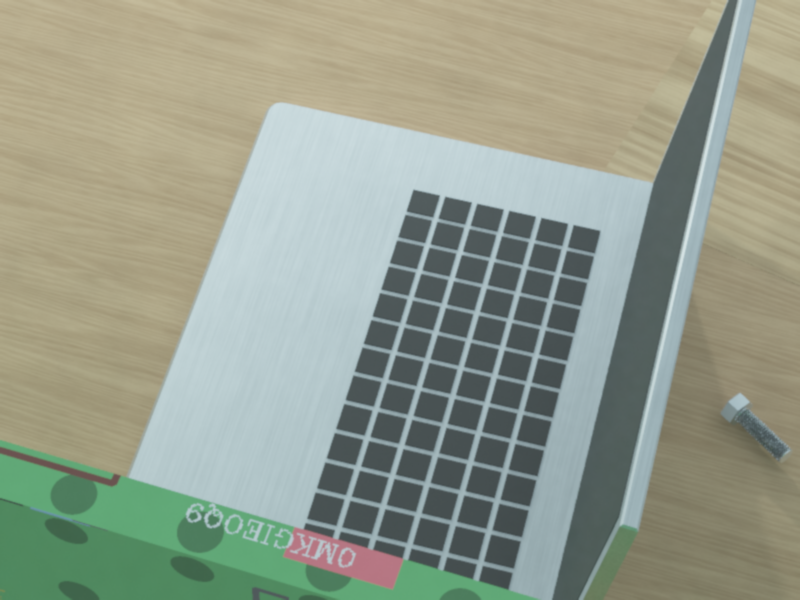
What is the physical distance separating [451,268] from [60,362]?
8.84 inches

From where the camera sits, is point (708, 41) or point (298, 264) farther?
point (708, 41)

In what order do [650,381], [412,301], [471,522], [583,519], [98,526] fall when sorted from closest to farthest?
[98,526] → [650,381] → [583,519] → [471,522] → [412,301]

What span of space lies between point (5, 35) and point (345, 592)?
0.741 meters

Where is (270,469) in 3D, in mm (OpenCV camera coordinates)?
(-69, 90, 1159)

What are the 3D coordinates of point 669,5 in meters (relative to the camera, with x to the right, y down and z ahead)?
(0.169, -0.185, 1.373)

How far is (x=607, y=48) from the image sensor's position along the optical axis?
53.20 inches

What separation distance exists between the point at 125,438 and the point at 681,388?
1.005 feet

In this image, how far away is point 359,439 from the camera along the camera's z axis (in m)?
1.170

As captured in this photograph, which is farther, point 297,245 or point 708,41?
point 708,41

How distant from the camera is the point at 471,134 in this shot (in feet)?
4.296

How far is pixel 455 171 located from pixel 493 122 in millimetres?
55

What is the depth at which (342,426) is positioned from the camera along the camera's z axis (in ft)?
3.854

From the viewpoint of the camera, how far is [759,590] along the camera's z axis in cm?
114.0

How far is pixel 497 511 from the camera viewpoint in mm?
1147

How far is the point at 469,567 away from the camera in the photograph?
1.128m

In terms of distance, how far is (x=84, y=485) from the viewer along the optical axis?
0.705 metres
